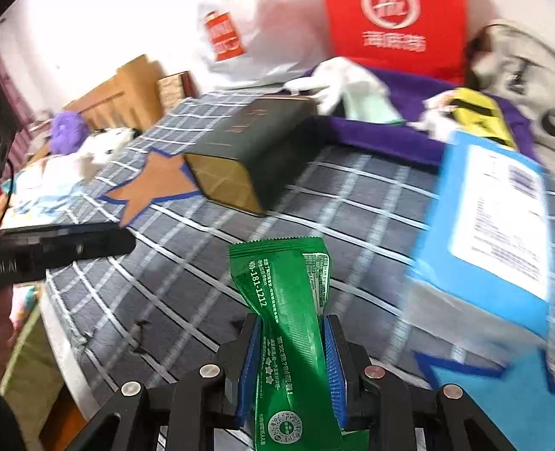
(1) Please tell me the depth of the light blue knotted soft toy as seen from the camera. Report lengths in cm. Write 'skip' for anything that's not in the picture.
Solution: skip
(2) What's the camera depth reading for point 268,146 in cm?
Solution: It's roughly 20.3 cm from the lens.
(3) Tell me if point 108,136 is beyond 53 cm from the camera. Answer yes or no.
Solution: Yes.
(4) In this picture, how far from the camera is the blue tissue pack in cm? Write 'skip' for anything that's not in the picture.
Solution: Around 10.7 cm.
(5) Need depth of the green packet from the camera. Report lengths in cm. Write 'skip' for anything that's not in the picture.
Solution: Looks like 10.6 cm.
